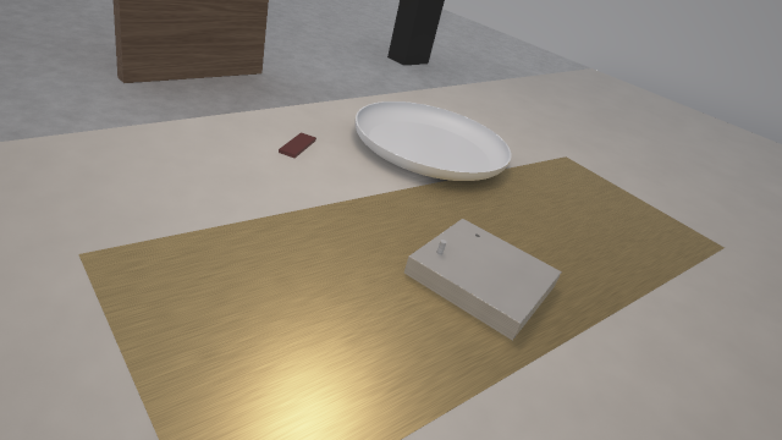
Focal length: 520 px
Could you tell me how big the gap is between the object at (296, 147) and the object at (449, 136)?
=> 0.053 meters.
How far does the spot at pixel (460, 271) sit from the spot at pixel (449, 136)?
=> 0.355 meters.
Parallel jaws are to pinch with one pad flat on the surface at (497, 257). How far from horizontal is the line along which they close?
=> 90°.
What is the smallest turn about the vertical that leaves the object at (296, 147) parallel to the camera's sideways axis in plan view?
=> 74°.
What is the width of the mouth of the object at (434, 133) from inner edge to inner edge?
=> 0.211 meters.
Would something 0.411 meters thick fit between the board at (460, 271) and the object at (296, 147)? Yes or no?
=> No.
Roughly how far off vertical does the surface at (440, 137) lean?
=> 90°.
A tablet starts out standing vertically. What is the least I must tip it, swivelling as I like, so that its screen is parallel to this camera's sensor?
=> 31°.
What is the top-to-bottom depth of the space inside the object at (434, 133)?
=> 0.022 meters.
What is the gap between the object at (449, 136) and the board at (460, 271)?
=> 0.096 meters.
